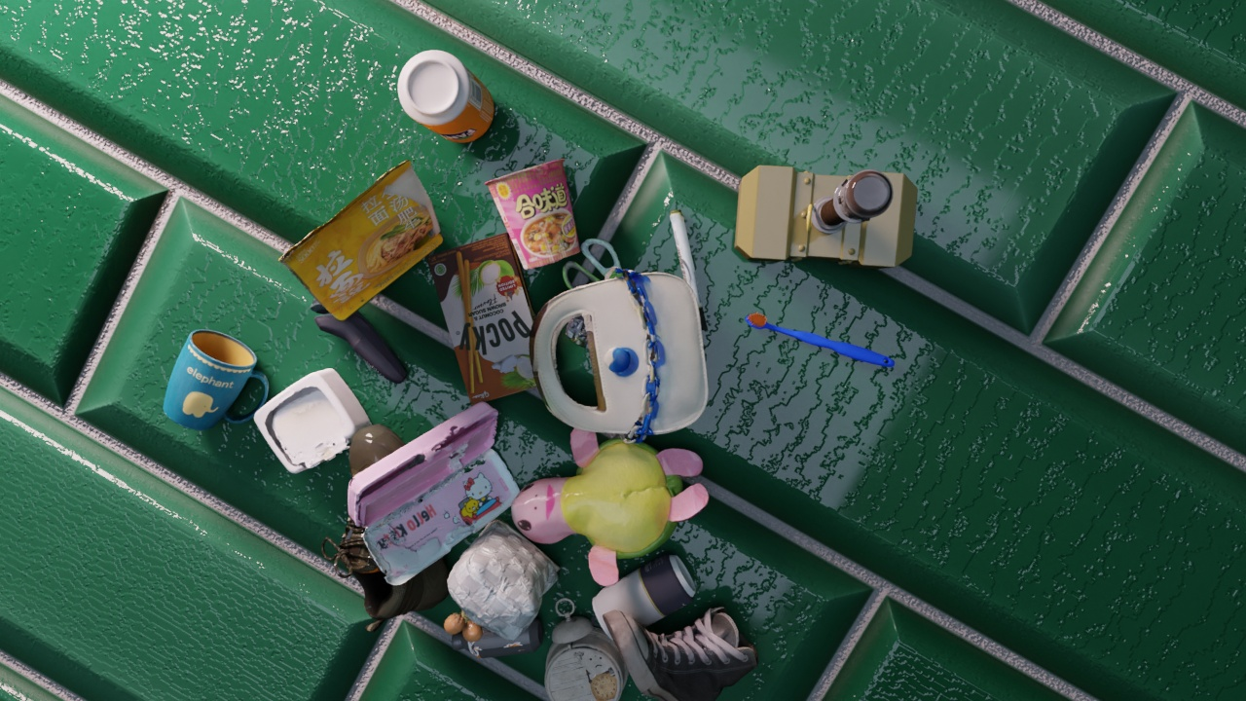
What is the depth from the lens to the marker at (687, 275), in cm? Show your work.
Edge pixels: (675, 209), (702, 329)
Physical span parallel to the image plane ≈ 14.5 cm
Span in pixels = √((702 - 675)² + (329 - 209)²) = 123 px
Focal length ≈ 890 px
Depth = focal length · physical span / span in pixels = 890 · 14.5 / 123 = 104.9 cm
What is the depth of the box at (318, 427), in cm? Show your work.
Edge pixels: (271, 449), (353, 391)
Physical span parallel to the image plane ≈ 12.1 cm
Span in pixels = √((353 - 271)² + (449 - 391)²) = 100 px
Depth = focal length · physical span / span in pixels = 890 · 12.1 / 100 = 107.7 cm
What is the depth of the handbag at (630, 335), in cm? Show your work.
Edge pixels: (531, 353), (705, 353)
Physical span parallel to the image plane ≈ 19.7 cm
Span in pixels = 705 - 531 = 174 px
Depth = focal length · physical span / span in pixels = 890 · 19.7 / 174 = 100.8 cm
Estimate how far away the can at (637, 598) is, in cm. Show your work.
Edge pixels: (598, 623), (689, 571)
Physical span parallel to the image plane ≈ 12.6 cm
Span in pixels = √((689 - 598)² + (623 - 571)²) = 105 px
Depth = focal length · physical span / span in pixels = 890 · 12.6 / 105 = 106.8 cm
